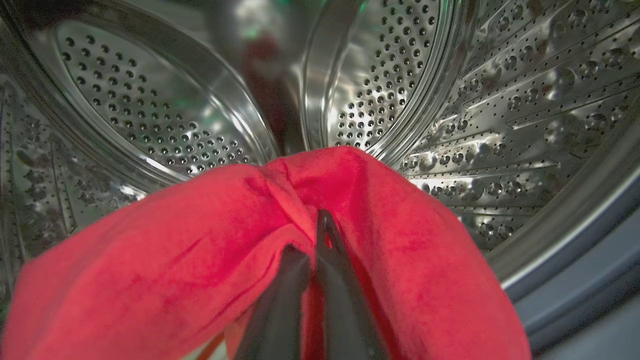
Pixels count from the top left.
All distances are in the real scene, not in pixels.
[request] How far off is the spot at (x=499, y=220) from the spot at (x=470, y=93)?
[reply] Approximately 15.2 centimeters.
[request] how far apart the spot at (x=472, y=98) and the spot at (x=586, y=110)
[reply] Approximately 11.1 centimeters.
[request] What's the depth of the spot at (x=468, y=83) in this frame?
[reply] Approximately 28.8 centimeters.
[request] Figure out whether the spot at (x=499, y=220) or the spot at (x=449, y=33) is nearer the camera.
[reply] The spot at (x=499, y=220).
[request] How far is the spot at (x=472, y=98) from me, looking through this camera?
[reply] Approximately 28.0 centimeters.
